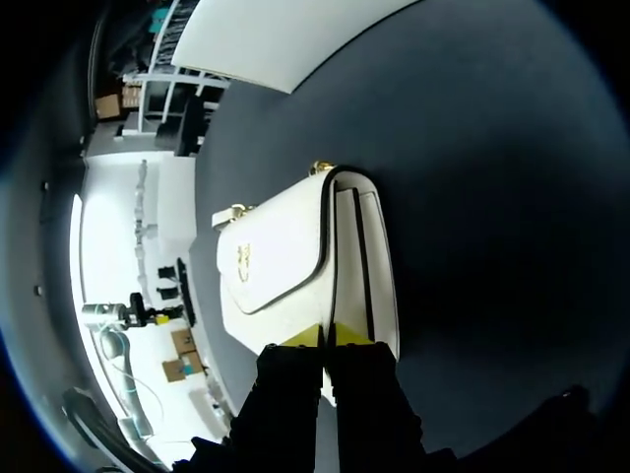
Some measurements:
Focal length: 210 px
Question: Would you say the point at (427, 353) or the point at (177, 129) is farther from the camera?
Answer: point at (177, 129)

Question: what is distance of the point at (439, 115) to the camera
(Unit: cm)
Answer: 9.7

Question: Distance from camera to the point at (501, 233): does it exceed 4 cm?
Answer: yes

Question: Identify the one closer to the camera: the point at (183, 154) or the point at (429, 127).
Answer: point at (429, 127)

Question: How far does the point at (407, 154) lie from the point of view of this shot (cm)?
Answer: 11.8

